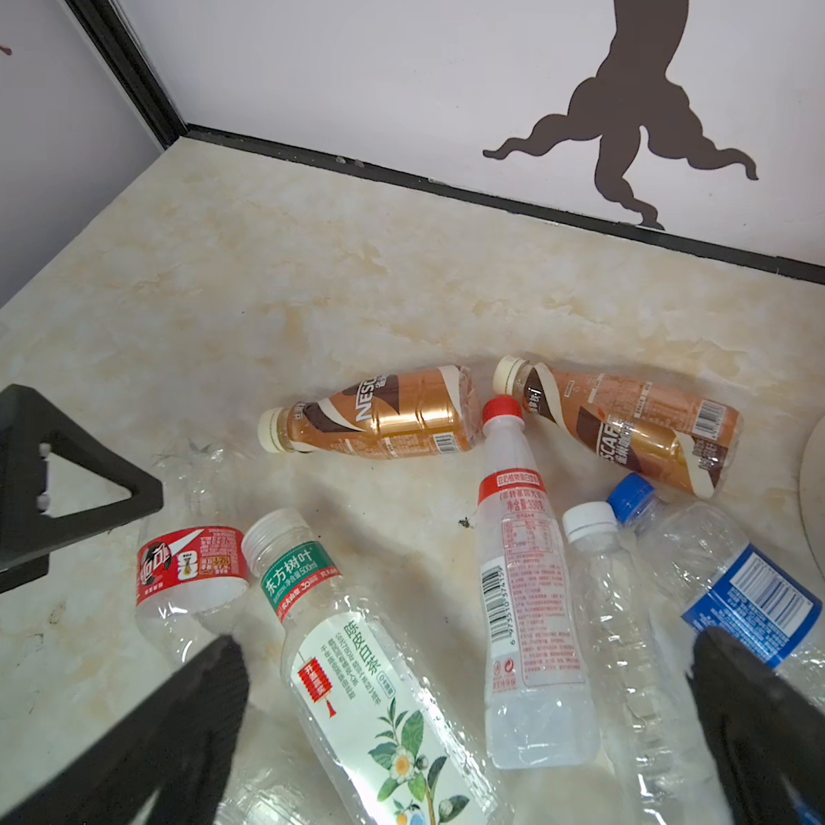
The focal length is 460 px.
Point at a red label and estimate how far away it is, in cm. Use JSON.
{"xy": [190, 554], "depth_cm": 27.7}
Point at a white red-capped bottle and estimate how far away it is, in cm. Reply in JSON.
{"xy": [543, 731], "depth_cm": 21.7}
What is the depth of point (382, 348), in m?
0.408
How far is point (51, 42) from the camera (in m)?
0.507
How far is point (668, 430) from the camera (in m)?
0.283
